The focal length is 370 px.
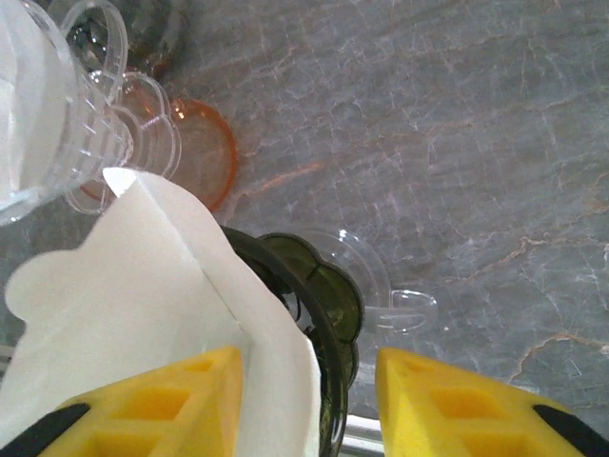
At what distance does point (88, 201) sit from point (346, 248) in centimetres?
18.1

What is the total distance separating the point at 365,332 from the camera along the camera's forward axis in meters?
0.282

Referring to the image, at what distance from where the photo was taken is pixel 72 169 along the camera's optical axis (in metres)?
0.170

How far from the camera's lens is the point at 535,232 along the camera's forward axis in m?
0.248

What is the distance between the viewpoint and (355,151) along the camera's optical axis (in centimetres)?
28.4

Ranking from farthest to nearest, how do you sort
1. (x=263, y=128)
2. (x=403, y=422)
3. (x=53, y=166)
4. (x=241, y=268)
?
(x=263, y=128) → (x=53, y=166) → (x=241, y=268) → (x=403, y=422)

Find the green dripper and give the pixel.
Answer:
(324, 295)

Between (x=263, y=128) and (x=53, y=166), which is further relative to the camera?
(x=263, y=128)

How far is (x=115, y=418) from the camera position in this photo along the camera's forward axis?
61mm

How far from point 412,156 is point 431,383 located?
222 mm

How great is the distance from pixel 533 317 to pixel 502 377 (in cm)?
4.6

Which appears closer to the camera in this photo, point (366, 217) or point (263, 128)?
point (366, 217)

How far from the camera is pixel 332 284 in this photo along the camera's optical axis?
0.183m

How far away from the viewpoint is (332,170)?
0.289m

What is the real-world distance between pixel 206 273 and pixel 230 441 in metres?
0.045

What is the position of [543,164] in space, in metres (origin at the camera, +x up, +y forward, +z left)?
(0.041, 0.247, -0.158)

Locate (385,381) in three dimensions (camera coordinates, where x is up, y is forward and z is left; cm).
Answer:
(-3.5, 8.3, -1.7)

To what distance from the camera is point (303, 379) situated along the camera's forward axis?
0.322 ft

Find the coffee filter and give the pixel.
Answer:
[143,286]
